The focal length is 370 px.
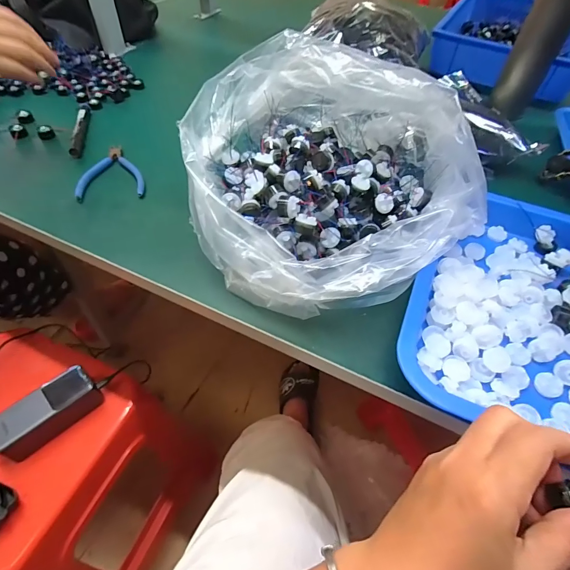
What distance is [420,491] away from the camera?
0.20 m

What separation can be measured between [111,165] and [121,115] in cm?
16.9

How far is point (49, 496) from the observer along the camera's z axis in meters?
0.48

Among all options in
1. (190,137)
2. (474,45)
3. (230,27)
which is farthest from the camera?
(230,27)

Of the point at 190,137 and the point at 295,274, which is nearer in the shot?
the point at 295,274

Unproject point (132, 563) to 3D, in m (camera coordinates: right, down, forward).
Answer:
(-0.281, 0.513, 0.677)

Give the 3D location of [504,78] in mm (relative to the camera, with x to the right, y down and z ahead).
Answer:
(373, -351, 622)

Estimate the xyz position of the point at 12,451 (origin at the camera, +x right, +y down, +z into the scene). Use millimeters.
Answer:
(-361, 220, 486)

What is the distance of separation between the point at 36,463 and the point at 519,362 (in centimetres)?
60.1

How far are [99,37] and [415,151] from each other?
66.8cm

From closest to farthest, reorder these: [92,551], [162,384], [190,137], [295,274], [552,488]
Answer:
[552,488], [295,274], [190,137], [92,551], [162,384]

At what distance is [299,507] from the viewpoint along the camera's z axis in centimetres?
45.9

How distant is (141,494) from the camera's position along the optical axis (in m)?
0.93

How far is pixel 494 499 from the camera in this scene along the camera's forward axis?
0.17 m

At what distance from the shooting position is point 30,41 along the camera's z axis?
427 mm

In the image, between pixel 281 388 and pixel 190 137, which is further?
pixel 281 388

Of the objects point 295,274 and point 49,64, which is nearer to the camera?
point 295,274

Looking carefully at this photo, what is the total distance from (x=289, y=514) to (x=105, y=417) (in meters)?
0.30

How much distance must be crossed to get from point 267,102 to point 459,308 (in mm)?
323

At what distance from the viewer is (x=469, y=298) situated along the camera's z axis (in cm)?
34.7

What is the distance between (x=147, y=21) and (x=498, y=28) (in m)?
0.80

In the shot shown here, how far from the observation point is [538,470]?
17.7 centimetres

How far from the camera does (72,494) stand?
0.49 metres
